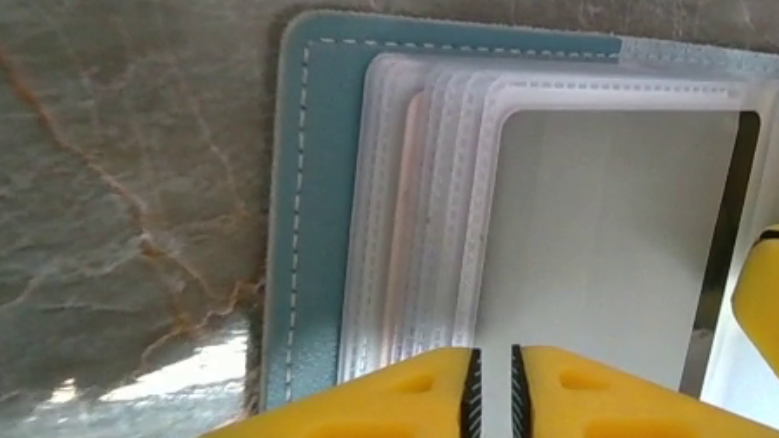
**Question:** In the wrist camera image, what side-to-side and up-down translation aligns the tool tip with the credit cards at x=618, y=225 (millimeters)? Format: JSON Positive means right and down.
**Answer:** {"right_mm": 22, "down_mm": -3}

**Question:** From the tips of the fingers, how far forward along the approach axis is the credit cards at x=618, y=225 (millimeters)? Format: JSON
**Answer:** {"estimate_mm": 33}

